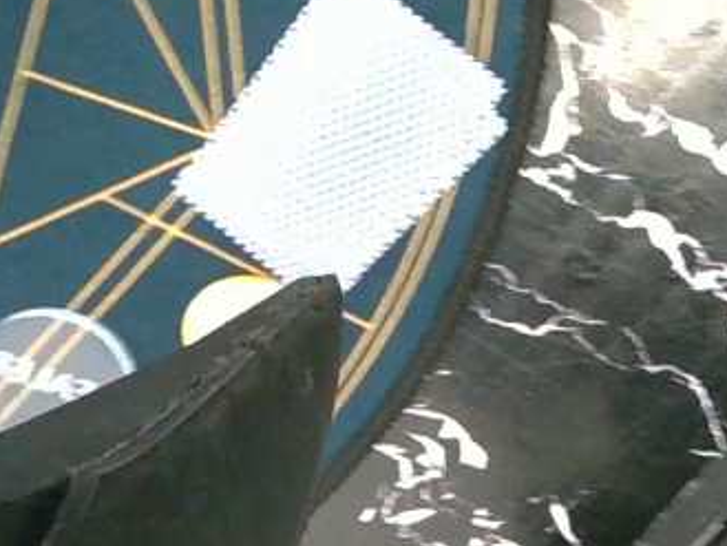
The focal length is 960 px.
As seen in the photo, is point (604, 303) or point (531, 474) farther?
point (531, 474)

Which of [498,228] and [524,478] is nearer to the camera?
[498,228]

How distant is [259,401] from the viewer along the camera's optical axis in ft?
0.388

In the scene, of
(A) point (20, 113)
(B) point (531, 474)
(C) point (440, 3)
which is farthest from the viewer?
(B) point (531, 474)

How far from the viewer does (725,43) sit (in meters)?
0.290

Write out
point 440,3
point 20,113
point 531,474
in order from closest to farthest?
point 440,3 → point 20,113 → point 531,474

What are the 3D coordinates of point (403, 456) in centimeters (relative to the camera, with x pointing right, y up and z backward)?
(1.6, -6.5, -35.4)

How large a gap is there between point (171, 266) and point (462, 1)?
127 millimetres

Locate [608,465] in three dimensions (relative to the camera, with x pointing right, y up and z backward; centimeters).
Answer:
(9.1, -7.1, -35.0)

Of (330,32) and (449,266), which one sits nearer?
(330,32)

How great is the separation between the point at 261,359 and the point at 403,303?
0.210m

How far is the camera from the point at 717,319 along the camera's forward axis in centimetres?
32.6

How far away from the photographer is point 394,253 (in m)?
0.319

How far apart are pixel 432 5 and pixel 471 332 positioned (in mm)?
113

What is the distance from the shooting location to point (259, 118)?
1.006ft

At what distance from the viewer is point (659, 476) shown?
35.2 cm

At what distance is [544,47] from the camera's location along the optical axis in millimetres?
294

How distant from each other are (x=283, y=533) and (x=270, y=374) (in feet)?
0.077

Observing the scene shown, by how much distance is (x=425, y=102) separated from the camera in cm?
30.0

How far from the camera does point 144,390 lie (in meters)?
0.106

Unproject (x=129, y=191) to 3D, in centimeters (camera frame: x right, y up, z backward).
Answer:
(-7.1, 2.6, -31.9)

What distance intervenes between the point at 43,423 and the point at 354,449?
0.257 metres

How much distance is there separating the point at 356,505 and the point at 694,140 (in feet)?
0.586
